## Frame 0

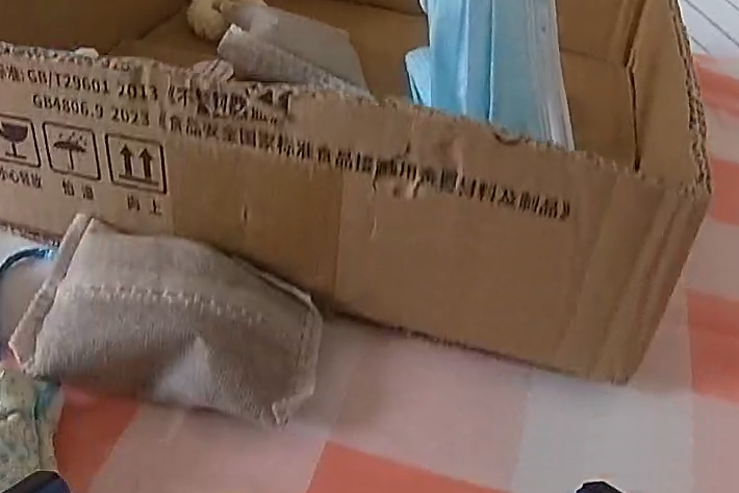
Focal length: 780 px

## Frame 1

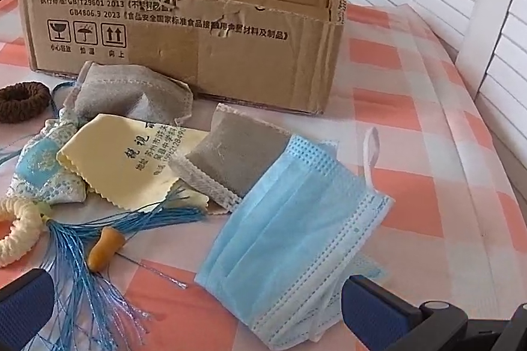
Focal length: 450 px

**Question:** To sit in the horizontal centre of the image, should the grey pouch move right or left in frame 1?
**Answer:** Right.

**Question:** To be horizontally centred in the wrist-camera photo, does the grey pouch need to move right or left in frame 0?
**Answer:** Right.

